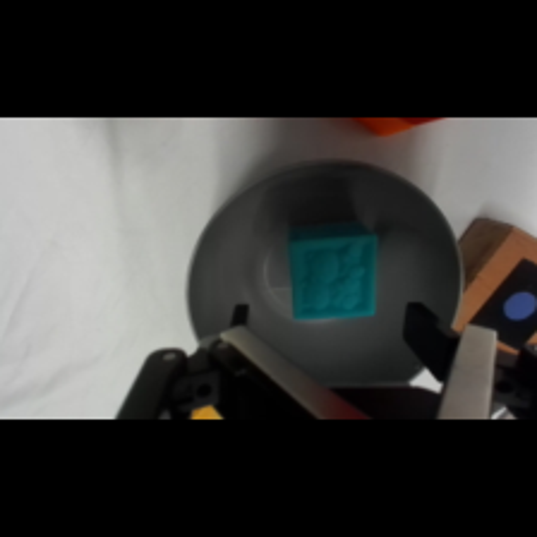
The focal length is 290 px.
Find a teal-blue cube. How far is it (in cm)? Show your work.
Location: (332, 267)
Edge pixels: (291, 274), (375, 269)
Apparent size = √((375 − 291)² + (274 − 269)²) = 84 px
Physical size ≈ 5.6 cm
Depth = focal length × physical size / apparent size = 290 × 5.6 / 84 = 19.3 cm
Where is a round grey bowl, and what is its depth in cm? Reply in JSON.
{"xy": [240, 255], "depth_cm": 23.3}
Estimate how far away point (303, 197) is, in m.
0.22
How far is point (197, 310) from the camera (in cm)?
20.0
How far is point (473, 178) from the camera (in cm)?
22.3
